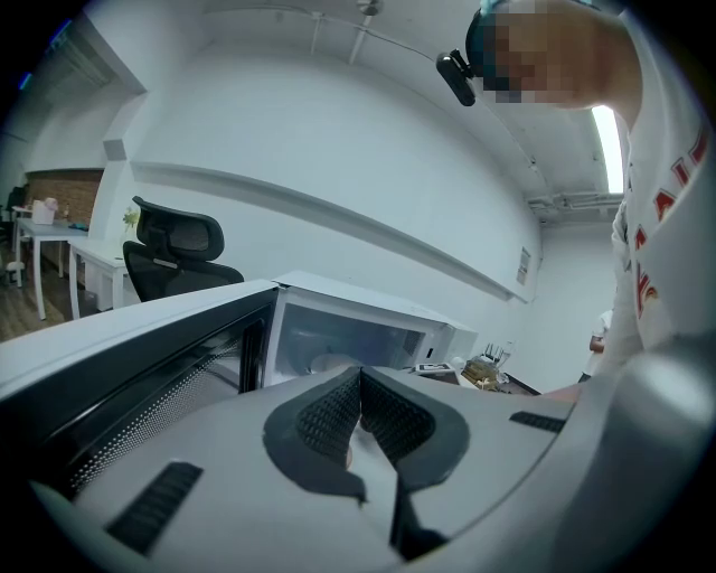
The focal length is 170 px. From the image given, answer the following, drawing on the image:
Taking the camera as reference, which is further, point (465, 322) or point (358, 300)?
point (465, 322)

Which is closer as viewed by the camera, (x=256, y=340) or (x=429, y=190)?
(x=256, y=340)

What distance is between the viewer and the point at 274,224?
117.3 centimetres

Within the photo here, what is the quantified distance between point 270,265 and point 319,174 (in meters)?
0.776

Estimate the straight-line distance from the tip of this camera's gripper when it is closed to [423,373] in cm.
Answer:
19.9

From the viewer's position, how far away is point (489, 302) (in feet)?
6.683

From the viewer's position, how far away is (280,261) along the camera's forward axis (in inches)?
48.42

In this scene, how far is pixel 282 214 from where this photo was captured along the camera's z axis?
1.177 metres

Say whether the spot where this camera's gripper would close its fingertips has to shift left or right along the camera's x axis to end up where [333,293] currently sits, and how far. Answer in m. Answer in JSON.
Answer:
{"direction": "left", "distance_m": 0.050}

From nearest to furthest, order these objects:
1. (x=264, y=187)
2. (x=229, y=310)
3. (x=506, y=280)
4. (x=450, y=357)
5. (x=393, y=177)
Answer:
(x=229, y=310), (x=450, y=357), (x=264, y=187), (x=393, y=177), (x=506, y=280)

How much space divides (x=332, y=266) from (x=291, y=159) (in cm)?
87.4

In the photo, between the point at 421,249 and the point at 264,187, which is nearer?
the point at 264,187

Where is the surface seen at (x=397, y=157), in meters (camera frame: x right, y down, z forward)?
(0.336, -1.091, 1.206)

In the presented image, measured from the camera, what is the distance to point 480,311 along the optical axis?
2007 millimetres

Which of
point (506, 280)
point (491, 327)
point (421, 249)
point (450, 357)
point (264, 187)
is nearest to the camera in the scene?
point (450, 357)

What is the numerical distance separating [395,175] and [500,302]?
238.9 centimetres

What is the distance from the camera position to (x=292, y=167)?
1.006 metres

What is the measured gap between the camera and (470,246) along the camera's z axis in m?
1.587

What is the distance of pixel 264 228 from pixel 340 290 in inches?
44.83

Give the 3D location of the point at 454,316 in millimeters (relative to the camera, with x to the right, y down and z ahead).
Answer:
(1173, 365, 1870)

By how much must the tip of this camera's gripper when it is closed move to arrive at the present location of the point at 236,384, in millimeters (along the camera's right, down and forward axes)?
(-191, 95, 91)

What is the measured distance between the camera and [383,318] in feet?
0.975

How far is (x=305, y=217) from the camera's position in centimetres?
123.4

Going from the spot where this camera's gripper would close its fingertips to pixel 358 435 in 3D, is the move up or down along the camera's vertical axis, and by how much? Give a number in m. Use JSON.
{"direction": "down", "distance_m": 0.248}

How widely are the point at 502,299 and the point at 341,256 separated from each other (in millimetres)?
2531

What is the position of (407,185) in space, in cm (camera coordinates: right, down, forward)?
(42.1, -85.4, 127.4)

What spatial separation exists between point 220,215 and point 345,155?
1056 mm
